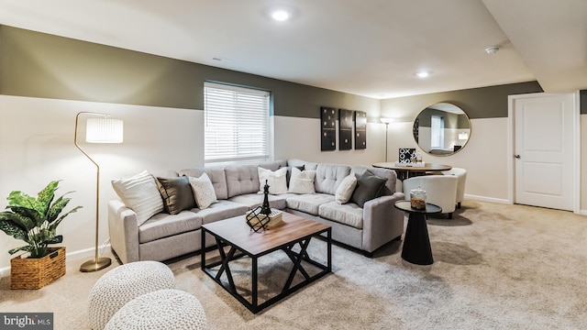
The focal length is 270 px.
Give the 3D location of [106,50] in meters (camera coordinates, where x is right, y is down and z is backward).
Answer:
(-2.11, -1.29, -3.10)

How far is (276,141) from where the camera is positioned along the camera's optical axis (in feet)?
16.0

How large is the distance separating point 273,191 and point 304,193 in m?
0.45

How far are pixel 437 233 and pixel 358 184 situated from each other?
1.35 meters

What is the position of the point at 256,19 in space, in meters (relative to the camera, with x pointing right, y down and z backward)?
(-0.33, -1.31, -2.47)

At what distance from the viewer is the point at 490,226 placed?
3.95 meters

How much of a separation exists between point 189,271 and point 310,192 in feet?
6.45

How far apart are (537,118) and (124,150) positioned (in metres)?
6.69

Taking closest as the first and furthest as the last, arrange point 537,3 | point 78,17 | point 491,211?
point 537,3, point 78,17, point 491,211

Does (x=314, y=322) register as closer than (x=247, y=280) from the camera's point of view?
Yes

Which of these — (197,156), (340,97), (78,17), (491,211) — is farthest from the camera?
(340,97)

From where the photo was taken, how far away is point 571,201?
15.5ft

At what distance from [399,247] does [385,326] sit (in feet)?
4.97

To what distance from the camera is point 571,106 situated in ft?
15.2

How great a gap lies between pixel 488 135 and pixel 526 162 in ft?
2.62

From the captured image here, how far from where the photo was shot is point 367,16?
7.84 ft

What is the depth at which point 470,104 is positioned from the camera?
5.67 metres

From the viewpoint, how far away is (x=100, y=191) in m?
3.13

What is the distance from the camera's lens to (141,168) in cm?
341

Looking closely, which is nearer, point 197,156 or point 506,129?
point 197,156

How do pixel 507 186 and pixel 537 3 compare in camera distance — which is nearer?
pixel 537 3

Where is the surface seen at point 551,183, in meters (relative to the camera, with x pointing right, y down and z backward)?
(4.62, 0.34, -4.91)

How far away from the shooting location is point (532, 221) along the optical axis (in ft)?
13.8
